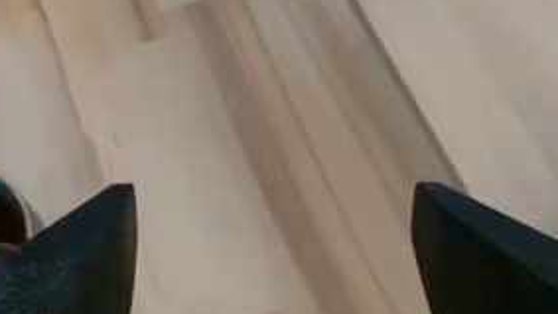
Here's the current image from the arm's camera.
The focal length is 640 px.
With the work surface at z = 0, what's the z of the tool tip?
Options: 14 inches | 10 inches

14 inches

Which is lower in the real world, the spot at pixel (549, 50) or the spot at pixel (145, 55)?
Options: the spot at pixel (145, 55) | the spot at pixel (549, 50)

the spot at pixel (145, 55)

